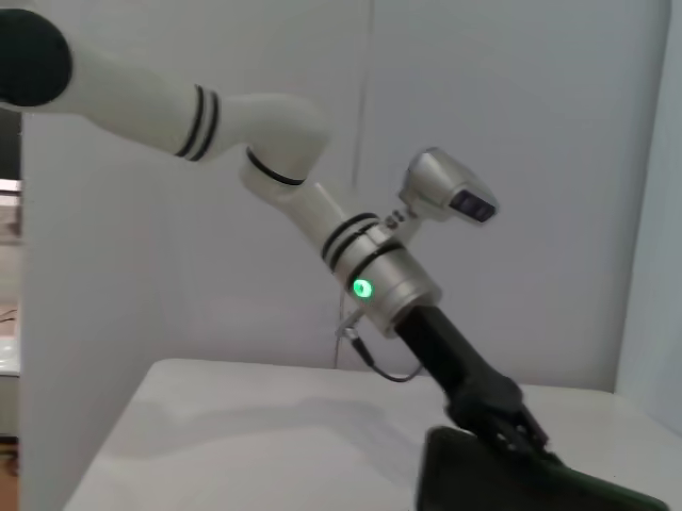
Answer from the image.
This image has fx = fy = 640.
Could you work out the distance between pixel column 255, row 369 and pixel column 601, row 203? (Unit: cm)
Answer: about 46.8 centimeters
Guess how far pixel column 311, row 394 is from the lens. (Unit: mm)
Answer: about 705 millimeters
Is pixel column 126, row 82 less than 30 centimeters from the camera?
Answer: nope
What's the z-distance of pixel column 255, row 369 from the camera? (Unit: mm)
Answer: about 758 millimeters
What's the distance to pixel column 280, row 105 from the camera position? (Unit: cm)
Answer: about 49.5 centimeters
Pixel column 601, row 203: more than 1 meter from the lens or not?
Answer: nope
